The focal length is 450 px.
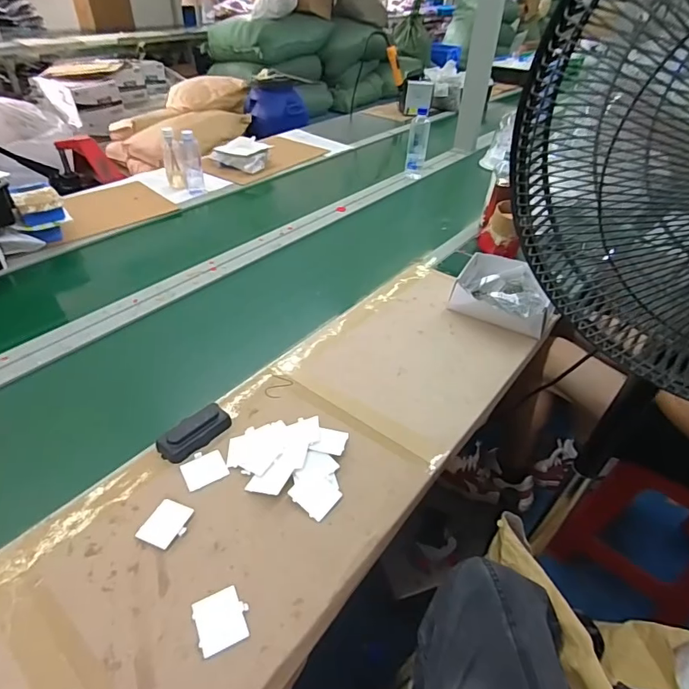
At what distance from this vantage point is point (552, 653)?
0.54 meters

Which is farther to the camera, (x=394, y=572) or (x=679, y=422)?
(x=394, y=572)

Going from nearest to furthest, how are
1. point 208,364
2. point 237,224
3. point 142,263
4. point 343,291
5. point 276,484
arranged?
point 276,484
point 208,364
point 343,291
point 142,263
point 237,224

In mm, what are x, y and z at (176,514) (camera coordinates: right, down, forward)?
(-214, 215, 560)

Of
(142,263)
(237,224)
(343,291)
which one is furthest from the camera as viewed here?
(237,224)

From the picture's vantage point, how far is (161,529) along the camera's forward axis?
542 mm

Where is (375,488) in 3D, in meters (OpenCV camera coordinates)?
(0.042, 0.196, 0.609)

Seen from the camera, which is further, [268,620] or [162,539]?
[162,539]

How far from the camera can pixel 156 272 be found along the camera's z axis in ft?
4.44

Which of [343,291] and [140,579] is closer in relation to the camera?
[140,579]

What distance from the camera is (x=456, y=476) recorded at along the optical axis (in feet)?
4.28

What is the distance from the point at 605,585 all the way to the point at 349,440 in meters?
1.06

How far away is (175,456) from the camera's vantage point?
621 millimetres

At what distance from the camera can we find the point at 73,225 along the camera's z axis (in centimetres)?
112.8

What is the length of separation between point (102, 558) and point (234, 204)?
49.57 inches

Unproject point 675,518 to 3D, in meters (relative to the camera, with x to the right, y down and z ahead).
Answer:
(0.752, 0.397, 1.043)

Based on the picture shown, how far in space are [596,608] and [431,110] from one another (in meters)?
2.35

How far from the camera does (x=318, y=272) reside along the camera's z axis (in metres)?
1.04

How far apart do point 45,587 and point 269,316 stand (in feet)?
1.86

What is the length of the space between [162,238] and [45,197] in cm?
32.3

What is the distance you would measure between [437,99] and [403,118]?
21.1 centimetres

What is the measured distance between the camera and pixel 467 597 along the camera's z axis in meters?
0.56

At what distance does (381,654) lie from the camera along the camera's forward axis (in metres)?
0.94
